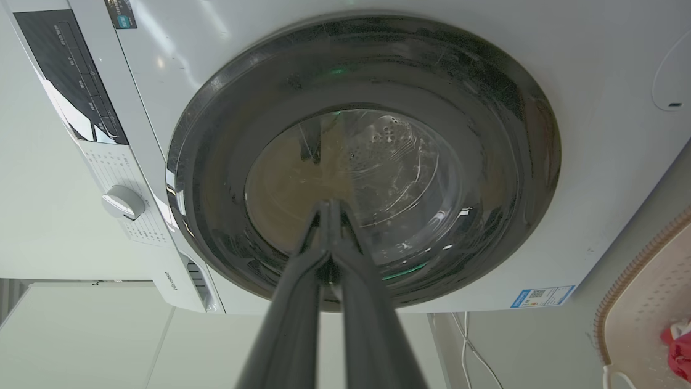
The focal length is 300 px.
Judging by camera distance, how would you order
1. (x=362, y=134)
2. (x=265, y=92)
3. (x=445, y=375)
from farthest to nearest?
(x=445, y=375), (x=362, y=134), (x=265, y=92)

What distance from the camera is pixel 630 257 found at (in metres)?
0.523

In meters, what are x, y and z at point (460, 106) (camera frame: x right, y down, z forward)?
(0.118, -0.090, 0.319)

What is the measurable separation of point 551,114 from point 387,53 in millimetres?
204

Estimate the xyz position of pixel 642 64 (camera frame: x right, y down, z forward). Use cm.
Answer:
(33.1, -14.5, 34.1)

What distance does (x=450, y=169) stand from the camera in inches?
16.17

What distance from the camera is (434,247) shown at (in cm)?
50.2

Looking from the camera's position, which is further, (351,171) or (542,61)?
(351,171)

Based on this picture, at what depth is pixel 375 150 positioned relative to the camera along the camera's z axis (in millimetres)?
430

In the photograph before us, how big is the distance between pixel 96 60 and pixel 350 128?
0.313 metres

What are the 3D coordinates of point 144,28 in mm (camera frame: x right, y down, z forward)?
(-214, -178, 305)

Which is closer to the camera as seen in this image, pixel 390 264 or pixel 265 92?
pixel 265 92

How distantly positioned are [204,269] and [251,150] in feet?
0.955

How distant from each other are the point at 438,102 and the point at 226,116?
221 millimetres

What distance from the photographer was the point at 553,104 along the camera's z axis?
36.3 centimetres

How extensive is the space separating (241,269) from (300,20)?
361mm

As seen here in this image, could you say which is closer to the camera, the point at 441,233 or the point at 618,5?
the point at 618,5

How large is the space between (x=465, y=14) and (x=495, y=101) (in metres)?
0.089

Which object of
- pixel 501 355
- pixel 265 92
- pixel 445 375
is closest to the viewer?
pixel 265 92

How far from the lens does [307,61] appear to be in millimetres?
281

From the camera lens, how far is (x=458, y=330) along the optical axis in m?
1.253

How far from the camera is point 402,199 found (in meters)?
0.492

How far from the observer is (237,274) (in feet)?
1.547
